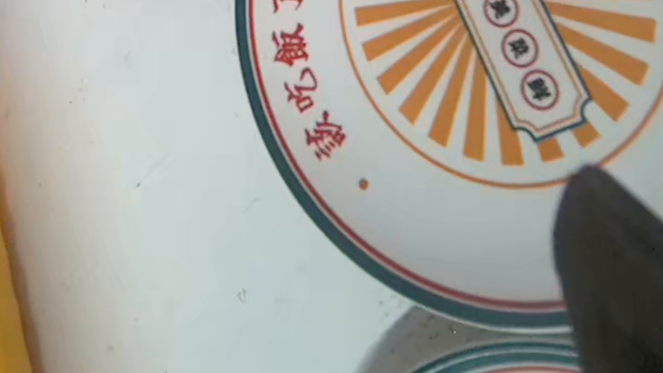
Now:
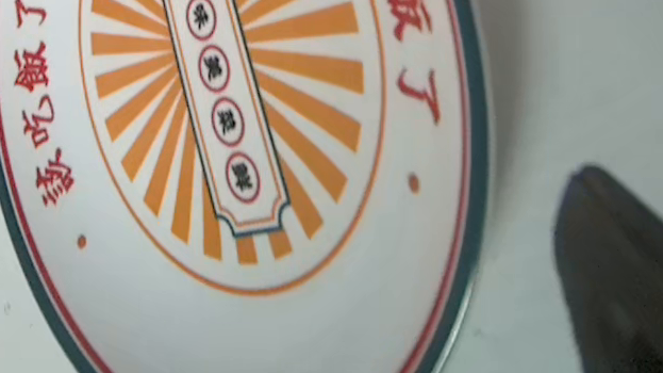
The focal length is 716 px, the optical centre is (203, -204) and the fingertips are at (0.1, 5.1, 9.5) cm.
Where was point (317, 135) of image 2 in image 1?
[613, 39]
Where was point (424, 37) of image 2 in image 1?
out of view
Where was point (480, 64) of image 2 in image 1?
out of view
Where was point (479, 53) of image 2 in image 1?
out of view
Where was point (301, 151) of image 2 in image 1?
[599, 55]
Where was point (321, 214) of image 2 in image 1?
[626, 99]
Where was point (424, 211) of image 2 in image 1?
out of view
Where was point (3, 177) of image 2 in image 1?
[273, 139]
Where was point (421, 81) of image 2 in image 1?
out of view
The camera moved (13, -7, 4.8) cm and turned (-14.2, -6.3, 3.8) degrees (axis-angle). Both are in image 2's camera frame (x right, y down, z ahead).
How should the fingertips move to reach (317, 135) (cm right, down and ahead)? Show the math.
Same point in image 1: (613, 39)
Lens distortion: small
With the camera's turn undone = (613, 39) rotated by (14.2, 6.3, -3.8) degrees = (712, -167)
Parallax in x = 712 - 317 = 395 px
Pixels from centre = 712 - 203 = 509 px
Depth = (focal length * move right - pixels from centre * move ahead) / parallax = (716 * 13 - 509 * 4.8) / 395 = (9308 - 2443.2) / 395 = 6864.8 / 395 = 17.4 cm
Right of the camera: about 2.8 cm
Down from the camera: about 7.7 cm
From the fingertips = (right, down, depth) - fingertips = (2.8, 7.7, 17.4) - (0.1, 5.1, 9.5) = (2.7, 2.6, 7.9) cm
Would closing now pinch that exact spot? no
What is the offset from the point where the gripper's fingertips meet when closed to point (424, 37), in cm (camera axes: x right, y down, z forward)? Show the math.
Same point in image 1: out of view, so can't triangulate
Depth by eye: about 15.1 cm
Right of the camera: about 4.7 cm
Down from the camera: about 4.7 cm
From the fingertips = (right, down, depth) - fingertips = (4.7, 4.7, 15.1) - (0.1, 5.1, 9.5) = (4.6, -0.4, 5.6) cm
Would closing now pinch that exact spot? no
